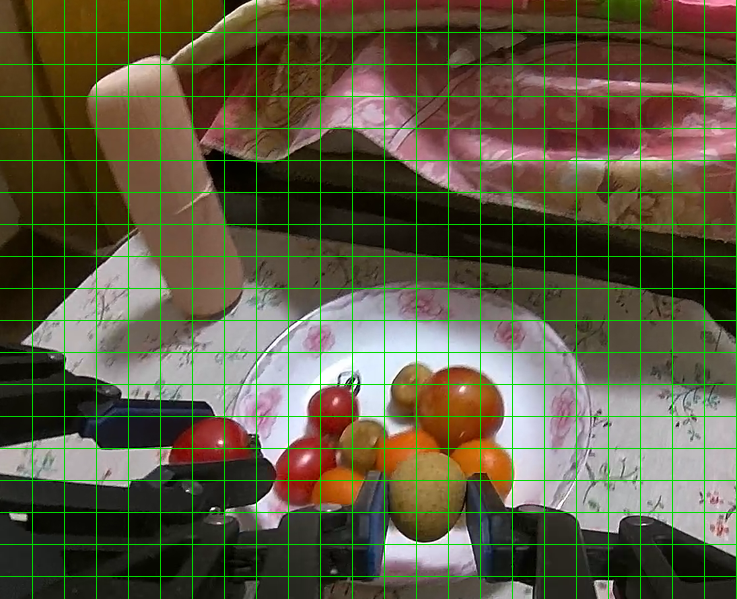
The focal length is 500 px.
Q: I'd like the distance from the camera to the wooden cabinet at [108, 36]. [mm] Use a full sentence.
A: The wooden cabinet at [108, 36] appears at a camera distance of 606 mm.
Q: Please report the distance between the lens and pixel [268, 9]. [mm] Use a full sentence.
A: The distance from the camera to pixel [268, 9] comes out to 291 mm.
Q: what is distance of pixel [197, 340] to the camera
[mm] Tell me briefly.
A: In camera coordinates, pixel [197, 340] has a depth of 351 mm.
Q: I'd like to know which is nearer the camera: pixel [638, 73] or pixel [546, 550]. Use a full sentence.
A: Pixel [638, 73] and pixel [546, 550] differ in depth, and the closer of them is pixel [546, 550].
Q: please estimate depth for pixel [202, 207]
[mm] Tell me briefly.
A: Pixel [202, 207] lies at roughly 315 mm from the camera.
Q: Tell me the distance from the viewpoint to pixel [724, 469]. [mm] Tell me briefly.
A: The camera is separated from pixel [724, 469] by 207 mm.
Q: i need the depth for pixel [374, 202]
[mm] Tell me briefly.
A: Along the camera's viewing axis, pixel [374, 202] is 341 mm out.
